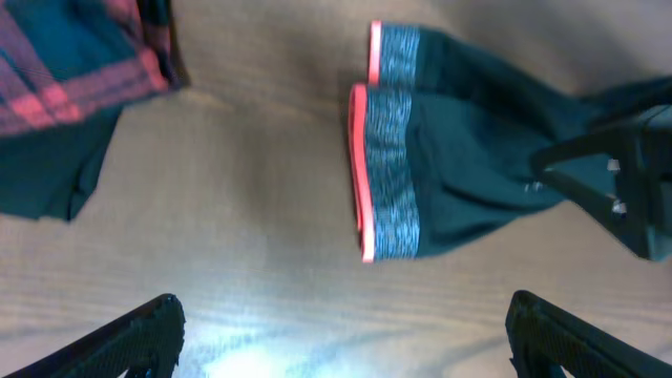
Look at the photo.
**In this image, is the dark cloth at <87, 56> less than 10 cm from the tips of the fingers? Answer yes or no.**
no

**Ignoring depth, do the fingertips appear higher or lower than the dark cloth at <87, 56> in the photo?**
lower

